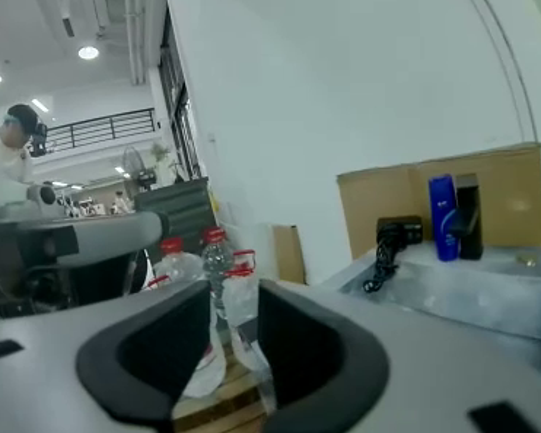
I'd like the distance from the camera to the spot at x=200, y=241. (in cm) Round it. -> 132
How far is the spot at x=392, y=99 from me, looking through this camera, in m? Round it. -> 0.52
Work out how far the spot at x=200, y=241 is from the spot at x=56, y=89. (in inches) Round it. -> 264
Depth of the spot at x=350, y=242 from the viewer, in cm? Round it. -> 84
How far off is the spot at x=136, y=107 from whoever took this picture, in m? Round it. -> 4.88
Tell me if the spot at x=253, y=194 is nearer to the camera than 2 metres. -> Yep.
